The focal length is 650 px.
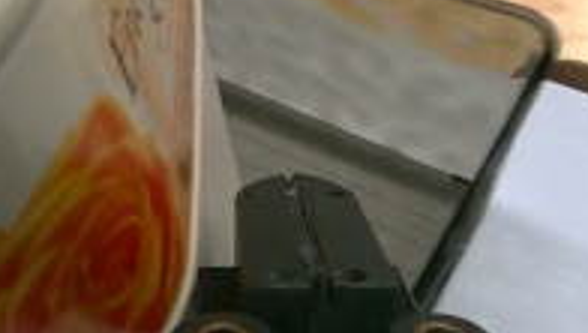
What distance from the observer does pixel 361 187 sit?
8.94 inches

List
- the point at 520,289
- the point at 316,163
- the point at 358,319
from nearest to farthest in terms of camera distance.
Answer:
the point at 358,319
the point at 520,289
the point at 316,163

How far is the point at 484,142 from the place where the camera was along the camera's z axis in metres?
0.21

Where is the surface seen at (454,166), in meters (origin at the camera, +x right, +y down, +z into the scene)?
(0.053, 0.000, 0.222)

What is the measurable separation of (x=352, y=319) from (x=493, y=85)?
12.6 cm

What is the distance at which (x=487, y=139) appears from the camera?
20.4 cm

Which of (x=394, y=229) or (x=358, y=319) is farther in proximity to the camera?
(x=394, y=229)

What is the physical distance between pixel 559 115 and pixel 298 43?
98 mm

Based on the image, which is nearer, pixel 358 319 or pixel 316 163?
pixel 358 319

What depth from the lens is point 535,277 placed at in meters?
0.21

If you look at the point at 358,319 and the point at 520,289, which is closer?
the point at 358,319

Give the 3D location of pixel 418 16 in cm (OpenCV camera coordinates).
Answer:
(3.3, -4.1, 18.4)

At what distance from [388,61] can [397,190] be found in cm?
4.6

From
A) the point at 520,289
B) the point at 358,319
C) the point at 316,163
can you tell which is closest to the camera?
the point at 358,319

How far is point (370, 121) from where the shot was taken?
0.23 m

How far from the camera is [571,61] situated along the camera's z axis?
281 millimetres

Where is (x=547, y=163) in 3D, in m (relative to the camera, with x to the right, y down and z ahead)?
(0.085, -0.001, 0.229)

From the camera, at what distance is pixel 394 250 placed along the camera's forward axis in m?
0.21

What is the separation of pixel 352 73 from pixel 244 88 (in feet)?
0.18

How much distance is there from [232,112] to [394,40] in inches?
3.01

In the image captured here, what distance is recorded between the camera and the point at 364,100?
8.77 inches

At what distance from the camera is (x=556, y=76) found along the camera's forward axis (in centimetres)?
27.8

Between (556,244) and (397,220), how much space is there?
0.161 ft
